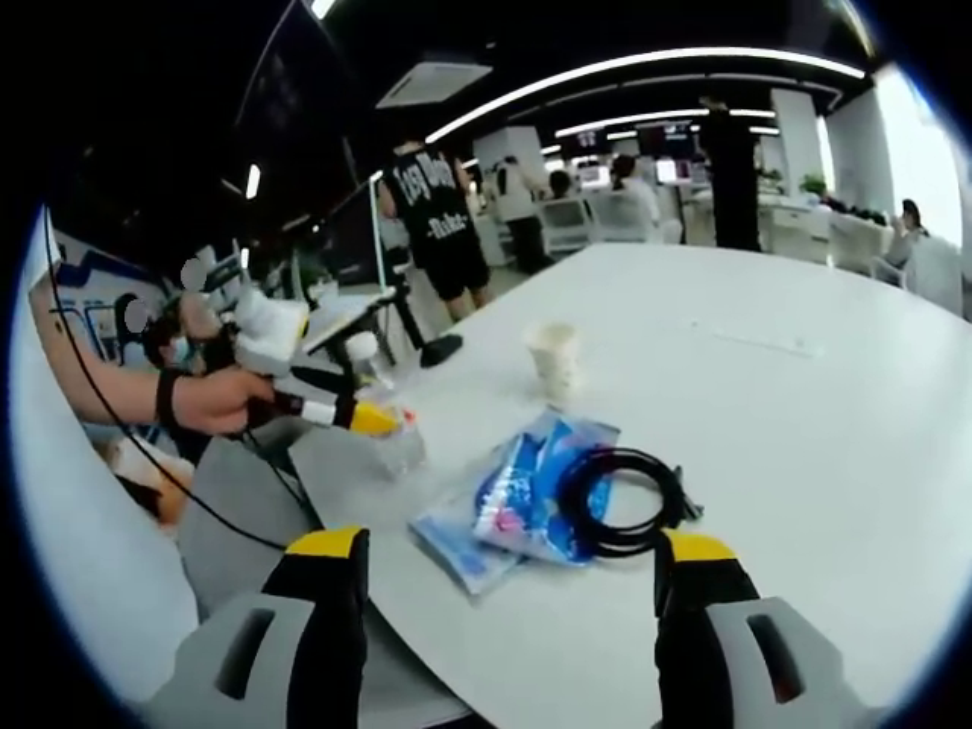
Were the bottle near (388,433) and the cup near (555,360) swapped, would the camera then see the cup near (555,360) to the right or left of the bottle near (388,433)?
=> left
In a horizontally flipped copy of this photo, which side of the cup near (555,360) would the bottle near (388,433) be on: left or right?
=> right
